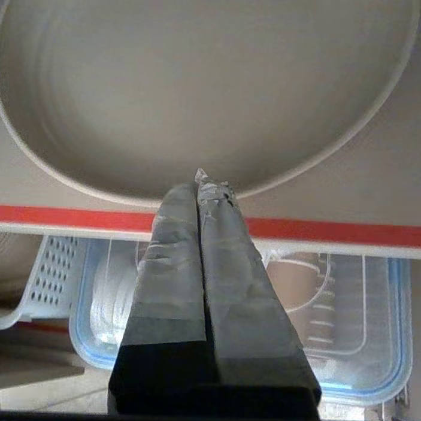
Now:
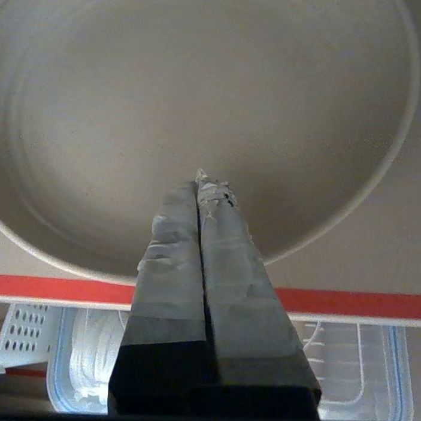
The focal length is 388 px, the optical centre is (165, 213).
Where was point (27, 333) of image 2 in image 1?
[51, 287]
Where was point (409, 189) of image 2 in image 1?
[407, 133]
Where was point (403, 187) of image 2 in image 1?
[401, 131]
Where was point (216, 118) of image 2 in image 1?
[230, 69]
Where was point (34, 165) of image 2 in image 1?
[64, 110]
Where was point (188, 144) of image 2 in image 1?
[204, 92]
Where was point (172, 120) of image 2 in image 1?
[190, 71]
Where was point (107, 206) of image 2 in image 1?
[129, 147]
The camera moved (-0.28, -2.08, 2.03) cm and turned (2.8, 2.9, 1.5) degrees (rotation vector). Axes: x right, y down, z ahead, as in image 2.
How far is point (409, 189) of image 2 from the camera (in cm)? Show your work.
Match in image 1: (407, 133)
Lens distortion: small
With the camera's turn undone = (407, 133) rotated by (-2.8, -2.9, -1.5) degrees = (377, 149)
Parallax in y = 149 − 189 = -40 px
Pixels from centre = 149 − 213 = -64 px
Depth = (focal length × move down − pixels from centre × move ahead) ÷ parallax = (388 × (-2.08) − (-64) × 2.03) ÷ (-40) = (-807.04 − (-129.92)) ÷ (-40) = -677.12 ÷ (-40) = 16.9 cm
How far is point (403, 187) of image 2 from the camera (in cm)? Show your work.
Match in image 1: (401, 131)
Lens distortion: small
With the camera's turn undone = (401, 131) rotated by (-2.8, -2.9, -1.5) degrees = (371, 147)
Parallax in y = 147 − 187 = -40 px
Pixels from centre = 147 − 213 = -66 px
Depth = (focal length × move down − pixels from centre × move ahead) ÷ parallax = (388 × (-2.08) − (-66) × 2.03) ÷ (-40) = (-807.04 − (-133.98)) ÷ (-40) = -673.06 ÷ (-40) = 16.8 cm
